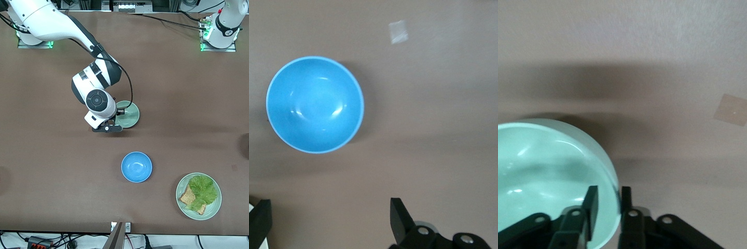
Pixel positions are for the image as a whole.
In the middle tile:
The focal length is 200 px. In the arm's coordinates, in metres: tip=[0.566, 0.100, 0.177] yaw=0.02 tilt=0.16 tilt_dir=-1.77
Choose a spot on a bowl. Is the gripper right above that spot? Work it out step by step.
Bowl: at (315, 105)
Going straight down, the gripper lands at: (340, 148)
Error right in the image: about -0.040 m
Error up in the image: about 0.057 m
Image right, in the arm's axes = (cos(yaw), sin(yaw)) = (cos(0.02), sin(0.02)) = (1.000, 0.020)
Image up, in the arm's axes = (-sin(yaw), cos(yaw)) = (-0.020, 1.000)
Move = error right * image right + error up * image up = -0.040 * (1.000, 0.020) + 0.057 * (-0.020, 1.000) = (-0.041, 0.056) m
Target = tip + move = (0.566, 0.100) + (-0.041, 0.056) = (0.525, 0.156) m
Length of the move = sqrt((-0.041)^2 + 0.056^2) = 0.069 m
Lined up (within 0.02 m)? 0.069 >= 0.02, so no
